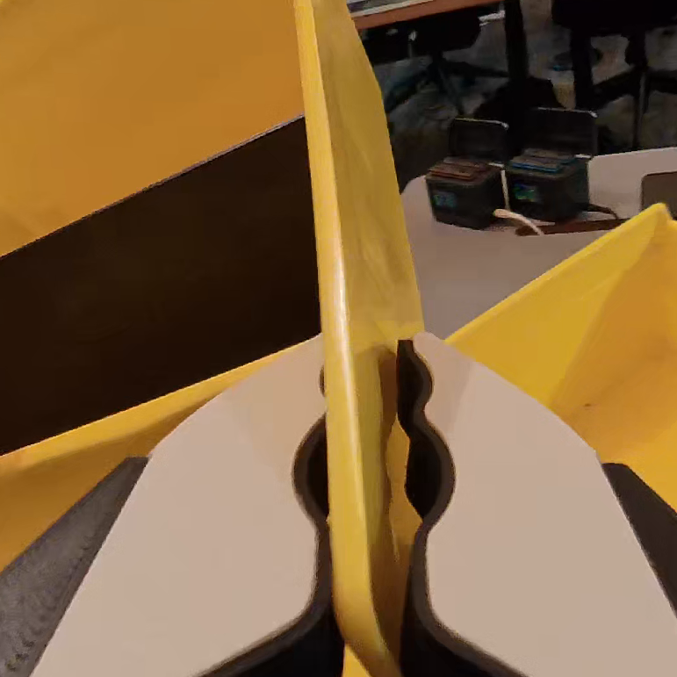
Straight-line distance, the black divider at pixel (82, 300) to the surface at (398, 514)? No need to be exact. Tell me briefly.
approx 149mm
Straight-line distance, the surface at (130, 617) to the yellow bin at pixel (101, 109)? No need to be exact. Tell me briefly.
approx 288mm
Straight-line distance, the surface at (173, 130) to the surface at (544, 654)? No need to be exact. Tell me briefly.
approx 299mm
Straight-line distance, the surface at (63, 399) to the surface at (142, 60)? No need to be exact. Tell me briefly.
approx 146mm
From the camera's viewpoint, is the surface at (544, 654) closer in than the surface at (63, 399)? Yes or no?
Yes
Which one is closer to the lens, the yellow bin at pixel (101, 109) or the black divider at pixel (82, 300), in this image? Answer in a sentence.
That's the black divider.
